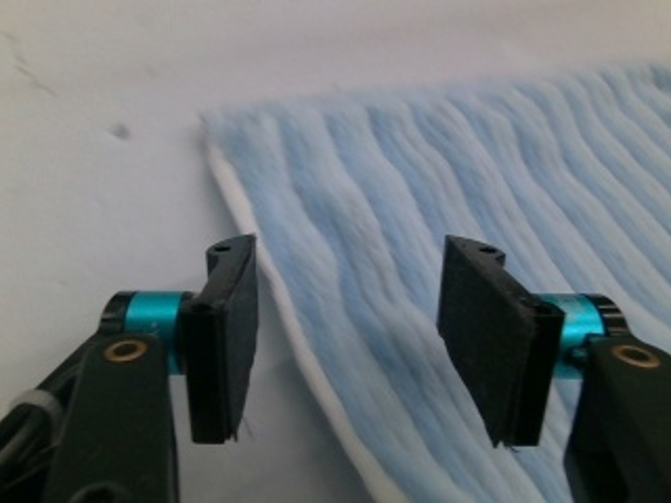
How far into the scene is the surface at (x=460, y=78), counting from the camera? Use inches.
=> 8 inches
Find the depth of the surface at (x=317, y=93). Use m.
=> 0.18 meters
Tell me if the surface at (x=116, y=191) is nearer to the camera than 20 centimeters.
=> yep
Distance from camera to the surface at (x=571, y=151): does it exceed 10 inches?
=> nope
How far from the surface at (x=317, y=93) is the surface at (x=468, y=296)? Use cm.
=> 12 centimeters
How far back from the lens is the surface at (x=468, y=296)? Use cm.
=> 9 centimeters
